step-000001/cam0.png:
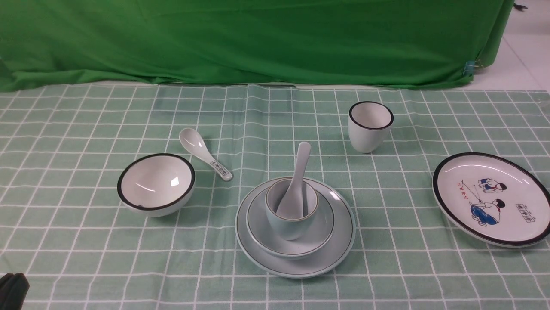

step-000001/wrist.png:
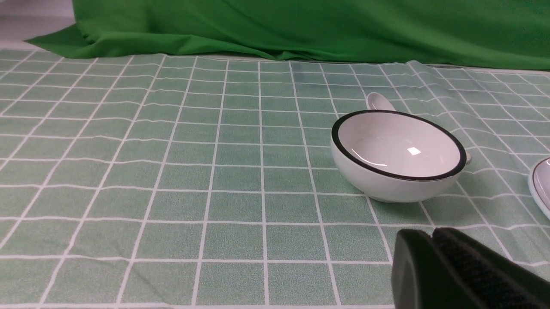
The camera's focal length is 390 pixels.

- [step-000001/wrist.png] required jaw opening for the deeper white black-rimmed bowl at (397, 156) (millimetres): 110
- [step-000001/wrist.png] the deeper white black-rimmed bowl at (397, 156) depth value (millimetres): 372
